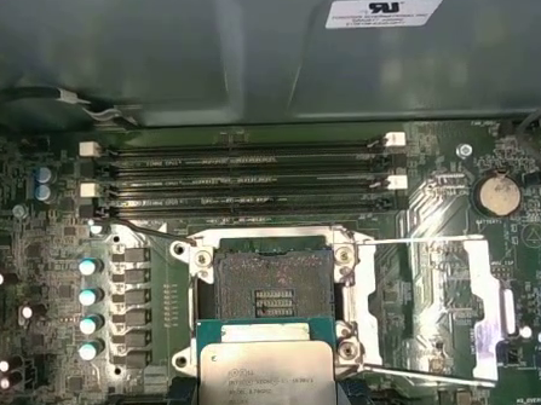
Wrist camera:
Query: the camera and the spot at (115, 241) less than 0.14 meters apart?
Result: no
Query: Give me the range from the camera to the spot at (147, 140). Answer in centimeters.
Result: That's 24.3 centimeters.
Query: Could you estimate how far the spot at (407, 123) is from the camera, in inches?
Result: Maybe 9.9 inches.
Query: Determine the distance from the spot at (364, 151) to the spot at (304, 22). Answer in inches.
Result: 4.4 inches
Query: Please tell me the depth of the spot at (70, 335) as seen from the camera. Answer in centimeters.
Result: Roughly 23.3 centimeters.
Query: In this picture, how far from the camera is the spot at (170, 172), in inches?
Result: About 9.5 inches from the camera.
